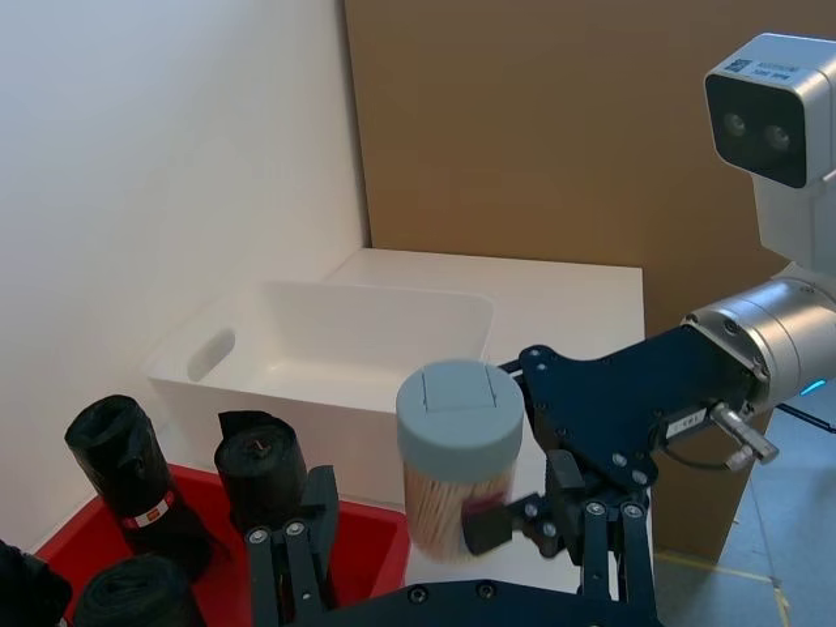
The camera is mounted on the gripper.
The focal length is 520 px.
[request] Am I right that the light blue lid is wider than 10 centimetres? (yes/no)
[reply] No
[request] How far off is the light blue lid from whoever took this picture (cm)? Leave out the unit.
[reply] 19.7
